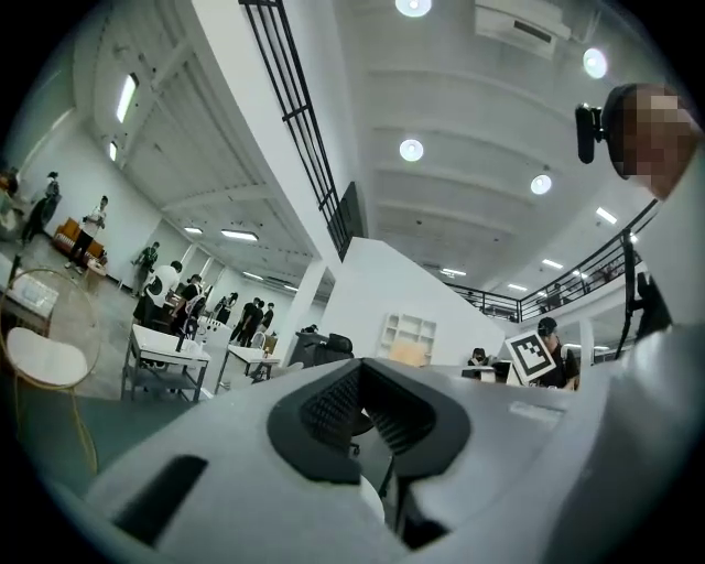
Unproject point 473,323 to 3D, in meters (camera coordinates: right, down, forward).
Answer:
(2.473, 0.999, 3.099)

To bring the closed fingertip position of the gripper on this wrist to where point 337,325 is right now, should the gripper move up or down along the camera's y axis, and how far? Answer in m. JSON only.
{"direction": "down", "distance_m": 0.985}

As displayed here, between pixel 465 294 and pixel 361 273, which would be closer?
pixel 361 273

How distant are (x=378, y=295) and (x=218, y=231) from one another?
15.114 ft

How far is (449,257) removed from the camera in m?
7.361

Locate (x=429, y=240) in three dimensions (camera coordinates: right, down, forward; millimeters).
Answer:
(3103, -1600, 6879)

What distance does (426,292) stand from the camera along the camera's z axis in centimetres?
354.6

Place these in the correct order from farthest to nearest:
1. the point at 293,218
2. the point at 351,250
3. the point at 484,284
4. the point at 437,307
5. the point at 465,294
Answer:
the point at 484,284 > the point at 465,294 > the point at 351,250 > the point at 437,307 > the point at 293,218

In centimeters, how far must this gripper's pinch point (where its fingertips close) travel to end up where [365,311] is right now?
348.5

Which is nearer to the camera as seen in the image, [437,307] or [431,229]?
[437,307]

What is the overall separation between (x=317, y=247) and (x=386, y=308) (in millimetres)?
1892

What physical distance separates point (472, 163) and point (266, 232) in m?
5.663

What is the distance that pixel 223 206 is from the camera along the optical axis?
104.23 inches

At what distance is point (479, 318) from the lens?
122.78 inches

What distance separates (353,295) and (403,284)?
46.38 inches

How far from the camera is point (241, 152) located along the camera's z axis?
1.489 m

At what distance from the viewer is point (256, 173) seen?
1784 millimetres

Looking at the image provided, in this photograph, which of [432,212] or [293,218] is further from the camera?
[432,212]

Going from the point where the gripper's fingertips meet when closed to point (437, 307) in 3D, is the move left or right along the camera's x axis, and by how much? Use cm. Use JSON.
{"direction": "right", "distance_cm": 170.7}

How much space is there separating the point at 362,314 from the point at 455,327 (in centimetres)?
198.6

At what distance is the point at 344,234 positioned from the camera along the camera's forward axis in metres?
4.311

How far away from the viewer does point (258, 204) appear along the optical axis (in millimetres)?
2441

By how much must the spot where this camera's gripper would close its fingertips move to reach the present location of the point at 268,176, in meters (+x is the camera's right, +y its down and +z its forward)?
(-0.979, -1.138, 1.395)

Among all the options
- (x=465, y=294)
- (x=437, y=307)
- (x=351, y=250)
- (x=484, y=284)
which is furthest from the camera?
(x=484, y=284)

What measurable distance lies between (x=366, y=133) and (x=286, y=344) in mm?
4976

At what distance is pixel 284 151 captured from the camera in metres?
1.459

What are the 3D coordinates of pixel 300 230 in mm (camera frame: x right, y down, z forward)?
(-872, -698, 2373)
